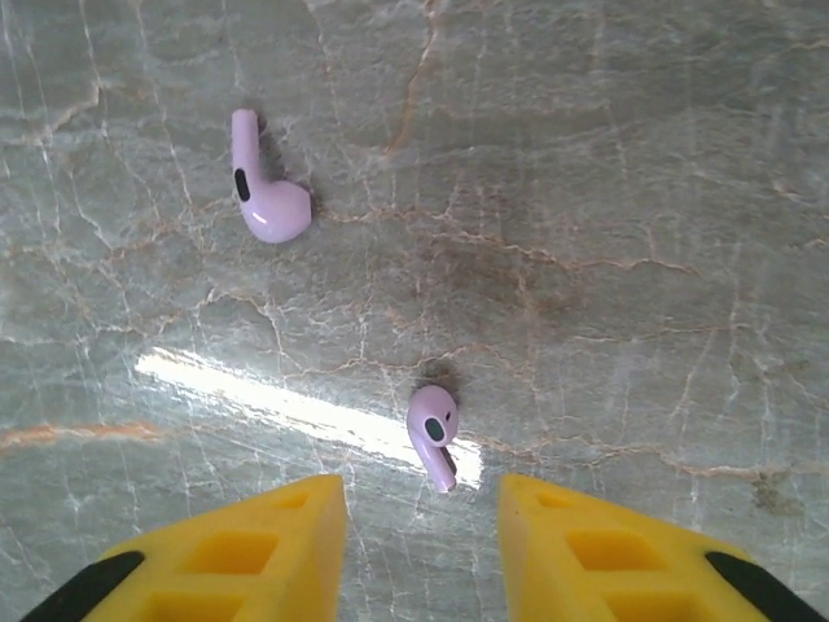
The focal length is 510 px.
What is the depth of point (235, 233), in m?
0.134
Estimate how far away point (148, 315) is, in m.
0.142
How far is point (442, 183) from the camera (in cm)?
12.6
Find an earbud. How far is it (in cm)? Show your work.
Position in the image: (275, 206)
Opposite edges: (232, 139), (295, 236)
Size in the image = √((295 - 232)² + (236 - 139)²) = 116 px
Real size ≈ 2.7 cm
Distance = focal length × real size / size in the image = 510 × 2.7 / 116 = 11.9 cm
